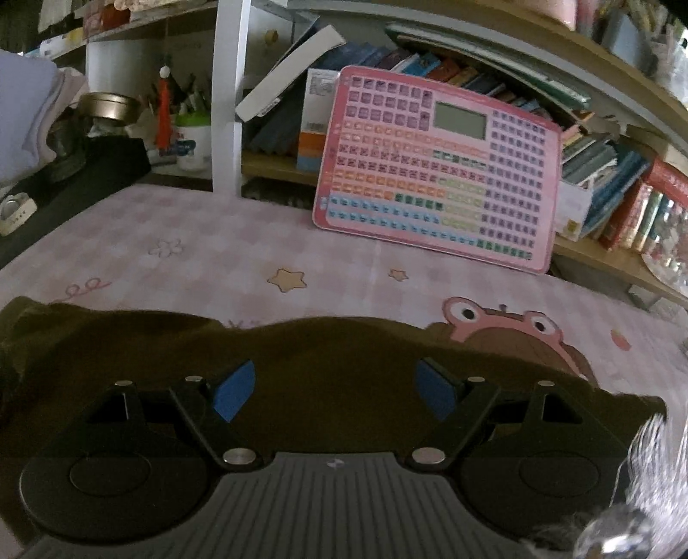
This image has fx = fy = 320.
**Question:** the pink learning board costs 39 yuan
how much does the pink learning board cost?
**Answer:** it costs 39 yuan.

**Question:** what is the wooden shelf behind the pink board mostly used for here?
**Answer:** holding books

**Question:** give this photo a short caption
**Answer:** a gripper reaches over a dark cloth on a pink checked surface, with a pink board and bookshelves behind.

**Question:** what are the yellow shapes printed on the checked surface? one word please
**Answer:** stars

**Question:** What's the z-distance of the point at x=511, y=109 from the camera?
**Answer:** 32.6 centimeters

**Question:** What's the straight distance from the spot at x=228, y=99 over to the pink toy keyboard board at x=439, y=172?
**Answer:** 28.4 centimeters

